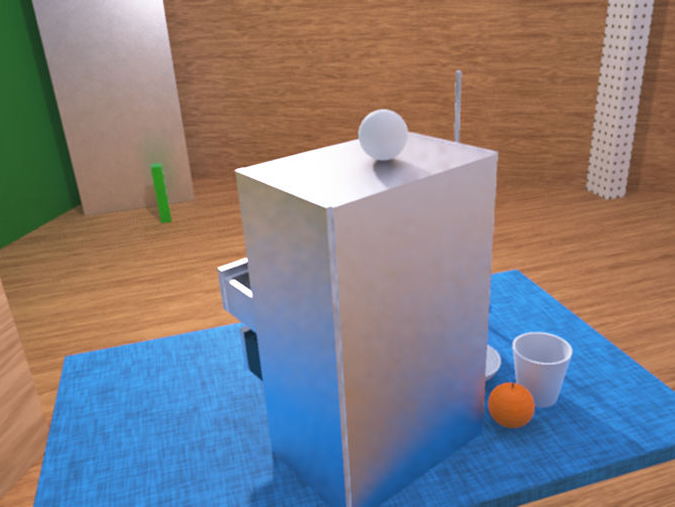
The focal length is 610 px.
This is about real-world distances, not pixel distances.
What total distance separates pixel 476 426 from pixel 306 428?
260 mm

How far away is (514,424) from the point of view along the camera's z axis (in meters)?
0.862

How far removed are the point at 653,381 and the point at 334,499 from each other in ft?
1.822

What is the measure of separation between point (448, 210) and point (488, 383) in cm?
41.4

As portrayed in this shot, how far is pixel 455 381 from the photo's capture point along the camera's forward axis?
797 millimetres

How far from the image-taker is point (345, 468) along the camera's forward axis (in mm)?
712

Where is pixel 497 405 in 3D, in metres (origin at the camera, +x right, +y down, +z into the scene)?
(0.228, 0.217, 0.867)

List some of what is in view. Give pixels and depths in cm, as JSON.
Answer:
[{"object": "ball", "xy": [383, 135], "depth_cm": 67.0}, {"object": "cup", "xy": [538, 373], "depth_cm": 88.9}]

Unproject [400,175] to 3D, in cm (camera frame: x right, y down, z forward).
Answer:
(6.7, -8.3, 65.2)

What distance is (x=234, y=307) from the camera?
872 millimetres

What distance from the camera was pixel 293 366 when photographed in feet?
2.412

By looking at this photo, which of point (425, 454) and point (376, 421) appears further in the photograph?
point (425, 454)

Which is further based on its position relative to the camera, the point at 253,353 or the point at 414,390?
the point at 253,353

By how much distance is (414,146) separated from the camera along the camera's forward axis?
2.476ft

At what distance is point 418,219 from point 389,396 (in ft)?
0.707

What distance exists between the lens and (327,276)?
2.002ft

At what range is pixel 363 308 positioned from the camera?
25.35 inches
